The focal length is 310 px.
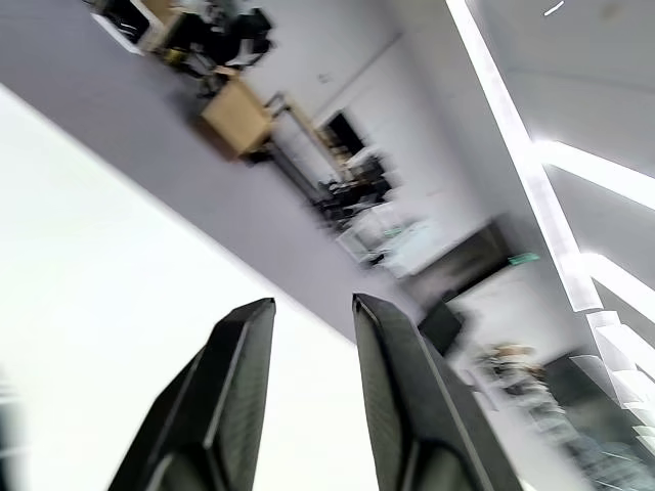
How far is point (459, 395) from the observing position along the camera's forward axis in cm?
5.9

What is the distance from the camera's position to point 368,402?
78mm

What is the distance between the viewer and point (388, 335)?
70mm

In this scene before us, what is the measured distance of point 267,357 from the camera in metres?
0.087

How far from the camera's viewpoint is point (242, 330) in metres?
0.072

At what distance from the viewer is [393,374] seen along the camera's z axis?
6.0cm

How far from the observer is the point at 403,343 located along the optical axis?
0.067 metres

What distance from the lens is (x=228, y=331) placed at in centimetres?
7.2
